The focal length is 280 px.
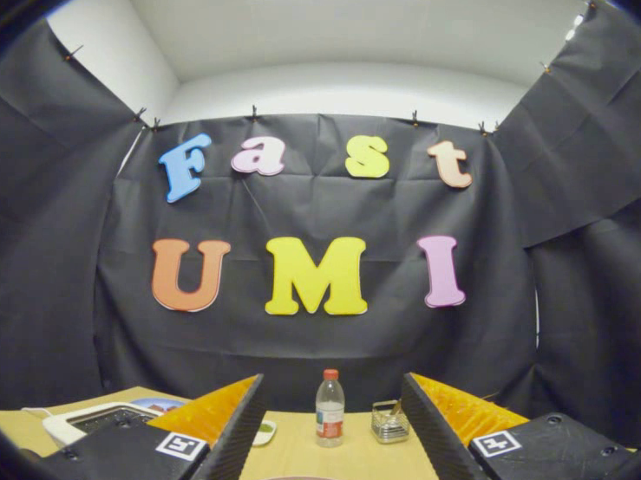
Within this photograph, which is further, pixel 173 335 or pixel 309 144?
pixel 309 144

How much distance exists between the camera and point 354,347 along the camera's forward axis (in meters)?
0.881

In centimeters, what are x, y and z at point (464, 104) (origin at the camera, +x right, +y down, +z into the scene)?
(86.4, -98.6, 136.3)

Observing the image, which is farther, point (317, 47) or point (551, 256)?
point (317, 47)

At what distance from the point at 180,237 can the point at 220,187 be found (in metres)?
0.285

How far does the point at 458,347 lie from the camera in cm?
87.6

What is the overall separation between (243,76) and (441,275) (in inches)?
74.25

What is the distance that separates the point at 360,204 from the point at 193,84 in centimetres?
171.1

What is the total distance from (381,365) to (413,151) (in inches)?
41.25

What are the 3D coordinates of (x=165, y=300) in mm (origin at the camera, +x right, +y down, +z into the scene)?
(-585, 247, 904)

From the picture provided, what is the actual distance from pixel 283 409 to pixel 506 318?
0.918m

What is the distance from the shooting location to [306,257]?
1004 mm

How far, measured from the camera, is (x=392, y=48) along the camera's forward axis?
146.8 centimetres

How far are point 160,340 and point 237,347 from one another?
0.306 m

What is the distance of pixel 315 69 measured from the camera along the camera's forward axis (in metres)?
1.545

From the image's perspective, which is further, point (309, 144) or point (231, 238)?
point (309, 144)

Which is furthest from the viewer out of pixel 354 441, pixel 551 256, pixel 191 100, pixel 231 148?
pixel 191 100

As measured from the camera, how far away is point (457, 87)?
144.3cm

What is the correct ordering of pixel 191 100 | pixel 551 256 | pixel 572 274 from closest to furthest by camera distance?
1. pixel 572 274
2. pixel 551 256
3. pixel 191 100

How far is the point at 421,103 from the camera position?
4.450 ft

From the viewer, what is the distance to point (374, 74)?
1503 millimetres

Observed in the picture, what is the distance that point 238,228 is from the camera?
3.397ft

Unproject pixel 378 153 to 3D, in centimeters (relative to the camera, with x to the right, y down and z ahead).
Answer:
(25.0, -44.0, 116.3)
